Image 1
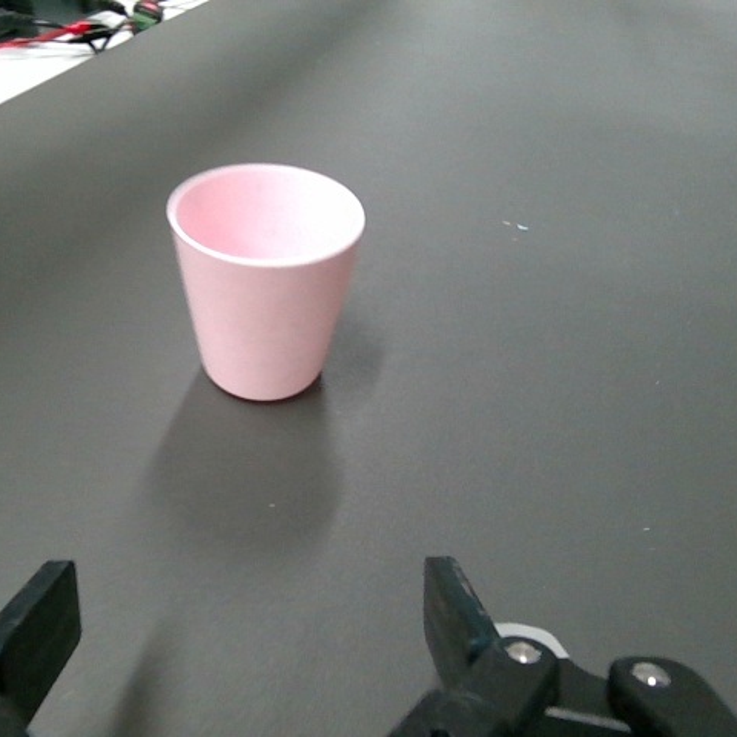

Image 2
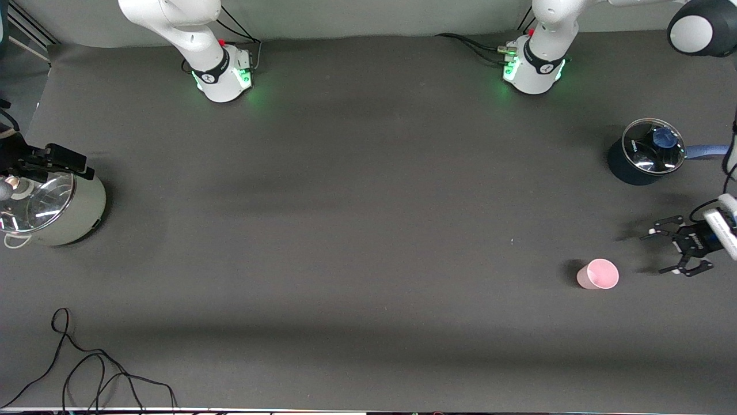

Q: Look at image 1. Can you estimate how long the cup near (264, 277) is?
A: 3.9 inches
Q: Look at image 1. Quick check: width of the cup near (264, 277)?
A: 2.7 inches
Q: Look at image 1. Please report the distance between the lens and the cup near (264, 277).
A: 8.2 inches
